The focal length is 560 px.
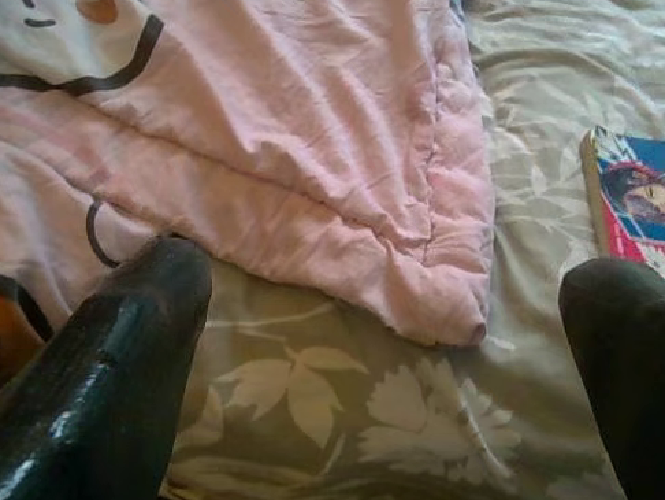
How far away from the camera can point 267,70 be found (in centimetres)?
35.6

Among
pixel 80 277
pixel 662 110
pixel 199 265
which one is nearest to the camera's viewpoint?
pixel 199 265

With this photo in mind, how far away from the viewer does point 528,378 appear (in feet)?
1.00

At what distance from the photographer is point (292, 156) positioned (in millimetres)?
320

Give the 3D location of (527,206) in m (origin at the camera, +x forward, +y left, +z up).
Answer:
(0.358, -0.128, 0.029)

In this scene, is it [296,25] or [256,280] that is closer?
[256,280]

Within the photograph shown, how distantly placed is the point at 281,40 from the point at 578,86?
0.777ft

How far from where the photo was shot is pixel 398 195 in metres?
0.33

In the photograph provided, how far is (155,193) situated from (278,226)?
0.239 feet

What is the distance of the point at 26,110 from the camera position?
1.016 ft

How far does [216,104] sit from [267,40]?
0.07 m

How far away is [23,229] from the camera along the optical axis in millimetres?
279

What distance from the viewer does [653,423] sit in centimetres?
7.2

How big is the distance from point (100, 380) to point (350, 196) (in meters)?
0.26

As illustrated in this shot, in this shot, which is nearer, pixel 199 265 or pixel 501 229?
pixel 199 265

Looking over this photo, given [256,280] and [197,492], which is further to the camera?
[197,492]

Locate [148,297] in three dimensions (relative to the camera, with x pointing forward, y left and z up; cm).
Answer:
(7.5, 2.5, -0.7)

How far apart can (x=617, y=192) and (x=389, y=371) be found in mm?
196

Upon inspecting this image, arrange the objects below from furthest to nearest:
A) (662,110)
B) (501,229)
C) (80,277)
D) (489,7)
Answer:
(489,7)
(662,110)
(501,229)
(80,277)

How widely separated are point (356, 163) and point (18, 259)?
0.615ft

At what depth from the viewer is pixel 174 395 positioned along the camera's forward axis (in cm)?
8.5

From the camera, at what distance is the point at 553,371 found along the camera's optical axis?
305 millimetres

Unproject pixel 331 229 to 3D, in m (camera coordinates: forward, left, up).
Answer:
(0.308, 0.001, 0.011)
